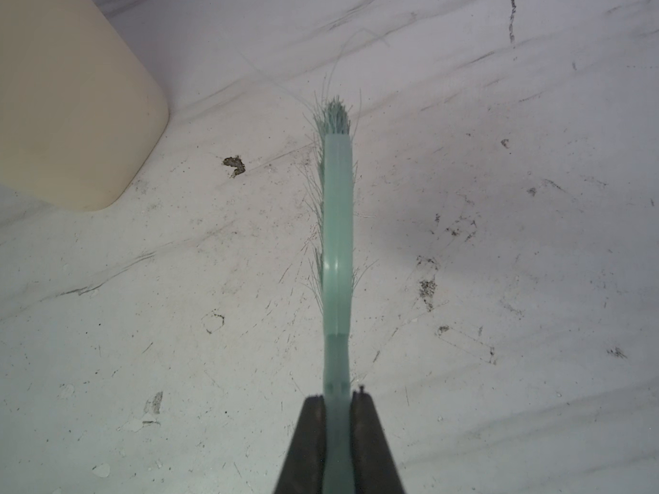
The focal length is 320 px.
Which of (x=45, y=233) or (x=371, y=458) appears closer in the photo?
(x=371, y=458)

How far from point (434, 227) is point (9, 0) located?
392 mm

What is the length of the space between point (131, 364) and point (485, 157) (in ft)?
1.364

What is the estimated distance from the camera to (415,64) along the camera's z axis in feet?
1.241

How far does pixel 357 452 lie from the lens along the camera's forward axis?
0.074 m

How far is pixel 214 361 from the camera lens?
0.325 meters

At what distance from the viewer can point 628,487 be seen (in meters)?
0.246

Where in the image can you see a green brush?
(337, 227)

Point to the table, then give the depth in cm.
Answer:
(552, 436), 26.2 cm

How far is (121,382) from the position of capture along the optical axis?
33.6 cm

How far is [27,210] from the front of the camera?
418mm

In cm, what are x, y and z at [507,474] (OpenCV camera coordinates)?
(14.0, 16.6, 26.1)

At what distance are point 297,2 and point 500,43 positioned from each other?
10.83 inches

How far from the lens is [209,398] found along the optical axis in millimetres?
317

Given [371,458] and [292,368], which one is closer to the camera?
[371,458]

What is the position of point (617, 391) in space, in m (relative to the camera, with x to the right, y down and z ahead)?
(0.231, 0.108, 0.262)

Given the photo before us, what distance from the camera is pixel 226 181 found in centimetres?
37.9

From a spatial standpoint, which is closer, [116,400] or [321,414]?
[321,414]

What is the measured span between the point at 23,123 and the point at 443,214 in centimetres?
39.0
